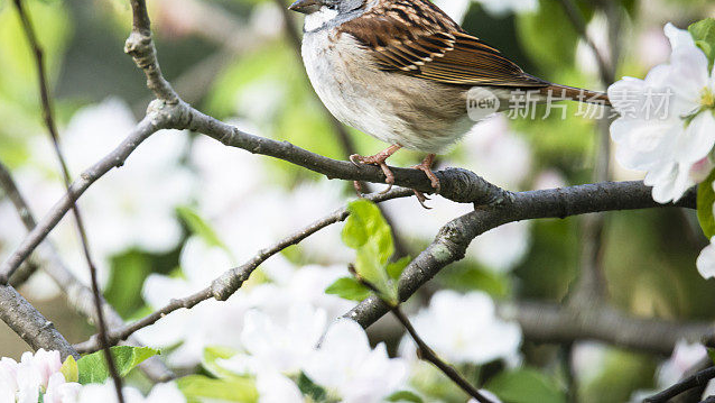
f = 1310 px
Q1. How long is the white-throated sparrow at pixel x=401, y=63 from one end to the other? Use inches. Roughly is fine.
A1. about 6 inches

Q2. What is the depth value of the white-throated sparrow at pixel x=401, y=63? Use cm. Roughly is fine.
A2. about 62 centimeters

